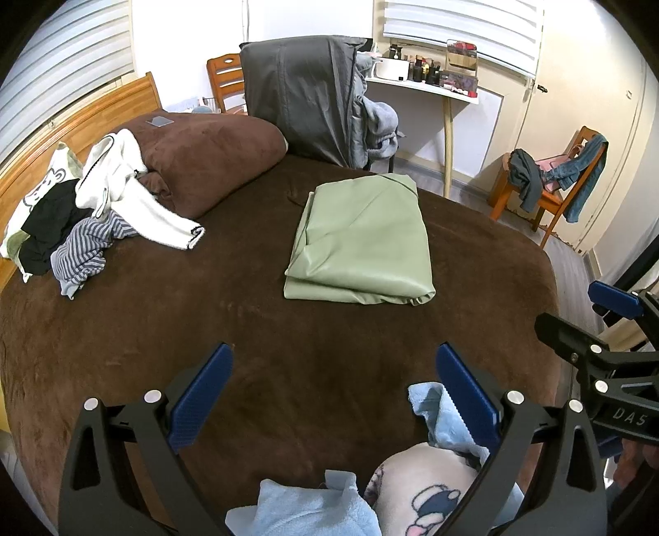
By how much does the camera's distance to the white desk at column 427, row 88 exceed its distance to the folded pale green garment at column 365, row 243? -> 44.2 cm.
Do you think the brown bed cover at column 205, row 330 or the spot at column 396, row 431 is closer to the camera? -> The spot at column 396, row 431.
how far is it the folded pale green garment at column 365, row 243 to the brown bed cover at column 205, row 330 -> 34.0 cm.
